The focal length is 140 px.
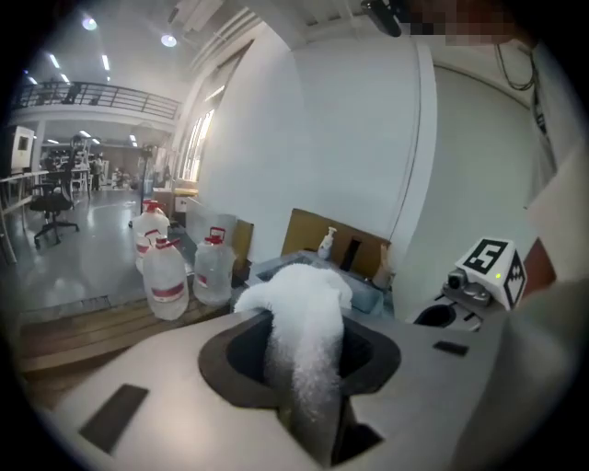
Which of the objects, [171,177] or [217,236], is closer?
[217,236]

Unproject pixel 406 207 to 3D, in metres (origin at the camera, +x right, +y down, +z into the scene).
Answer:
(0.548, -0.138, 0.571)

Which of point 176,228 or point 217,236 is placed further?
point 176,228

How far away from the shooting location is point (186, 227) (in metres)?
1.65

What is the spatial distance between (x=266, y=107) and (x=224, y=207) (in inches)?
42.85

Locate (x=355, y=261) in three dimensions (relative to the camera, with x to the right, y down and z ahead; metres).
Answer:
(0.327, 0.144, 0.709)

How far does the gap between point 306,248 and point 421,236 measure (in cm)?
70.4

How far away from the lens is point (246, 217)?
1.19 m

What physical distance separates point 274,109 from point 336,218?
1092 millimetres

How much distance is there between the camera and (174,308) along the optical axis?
649 mm

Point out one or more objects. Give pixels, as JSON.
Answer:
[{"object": "towel", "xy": [304, 304]}]

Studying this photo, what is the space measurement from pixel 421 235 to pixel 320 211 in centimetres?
62.9

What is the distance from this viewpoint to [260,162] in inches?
41.74

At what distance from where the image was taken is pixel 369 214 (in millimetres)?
678

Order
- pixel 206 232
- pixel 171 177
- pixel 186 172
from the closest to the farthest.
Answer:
pixel 206 232, pixel 186 172, pixel 171 177

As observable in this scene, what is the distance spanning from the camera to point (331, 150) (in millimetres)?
750

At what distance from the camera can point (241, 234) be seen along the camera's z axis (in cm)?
117.7

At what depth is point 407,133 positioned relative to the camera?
0.52m
